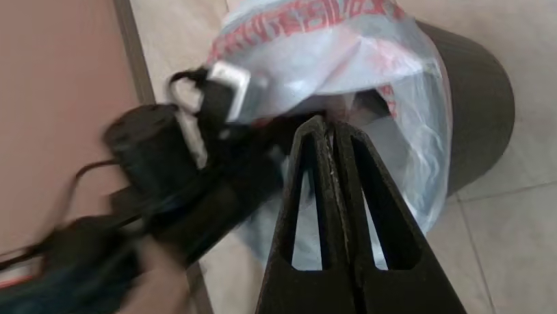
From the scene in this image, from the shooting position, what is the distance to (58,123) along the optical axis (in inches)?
33.65

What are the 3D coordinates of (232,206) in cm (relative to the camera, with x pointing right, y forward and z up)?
(-3.7, 35.7, -3.9)

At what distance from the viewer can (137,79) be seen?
98.6 cm

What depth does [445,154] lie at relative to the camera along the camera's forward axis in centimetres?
29.6

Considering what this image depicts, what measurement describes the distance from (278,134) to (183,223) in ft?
0.341

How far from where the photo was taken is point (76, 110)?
88.2 cm

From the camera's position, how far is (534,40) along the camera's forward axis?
1.513ft

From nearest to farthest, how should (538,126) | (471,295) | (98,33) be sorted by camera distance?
(538,126)
(471,295)
(98,33)

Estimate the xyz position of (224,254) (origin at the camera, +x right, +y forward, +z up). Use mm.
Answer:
(-109, 911, -199)

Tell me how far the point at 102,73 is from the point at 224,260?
467 mm

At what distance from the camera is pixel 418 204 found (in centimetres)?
30.7

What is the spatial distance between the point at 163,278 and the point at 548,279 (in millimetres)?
711

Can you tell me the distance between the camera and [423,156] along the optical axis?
29.3cm

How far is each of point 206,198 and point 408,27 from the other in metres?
0.198

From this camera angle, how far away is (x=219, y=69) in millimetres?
350

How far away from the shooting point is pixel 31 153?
810mm

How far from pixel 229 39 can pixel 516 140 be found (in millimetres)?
344

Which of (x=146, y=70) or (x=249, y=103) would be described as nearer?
(x=249, y=103)

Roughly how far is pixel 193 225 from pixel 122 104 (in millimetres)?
687

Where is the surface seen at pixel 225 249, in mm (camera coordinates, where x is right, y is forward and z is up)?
(-107, 905, -188)

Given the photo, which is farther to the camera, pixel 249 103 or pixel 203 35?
pixel 203 35

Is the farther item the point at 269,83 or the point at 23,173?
the point at 23,173

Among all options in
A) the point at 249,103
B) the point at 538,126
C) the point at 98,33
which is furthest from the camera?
the point at 98,33
